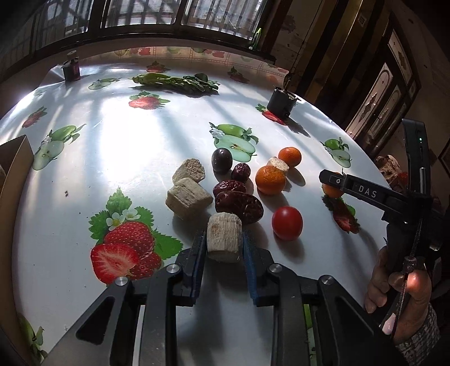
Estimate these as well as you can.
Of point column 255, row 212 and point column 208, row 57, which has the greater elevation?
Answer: Point column 208, row 57
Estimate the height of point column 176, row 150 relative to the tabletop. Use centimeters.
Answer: Approx. 0.0 centimetres
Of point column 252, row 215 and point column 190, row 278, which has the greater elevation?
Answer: Point column 190, row 278
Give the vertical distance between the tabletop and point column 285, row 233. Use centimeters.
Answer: Approx. 1.5 centimetres
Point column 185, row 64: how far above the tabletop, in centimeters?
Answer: Approx. 1.7 centimetres
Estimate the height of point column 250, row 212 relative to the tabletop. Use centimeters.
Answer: Approx. 2.3 centimetres
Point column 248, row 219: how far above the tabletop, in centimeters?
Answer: Approx. 1.9 centimetres
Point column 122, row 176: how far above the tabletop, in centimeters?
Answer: Approx. 0.0 centimetres
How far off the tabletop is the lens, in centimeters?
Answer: Approx. 12.9 centimetres
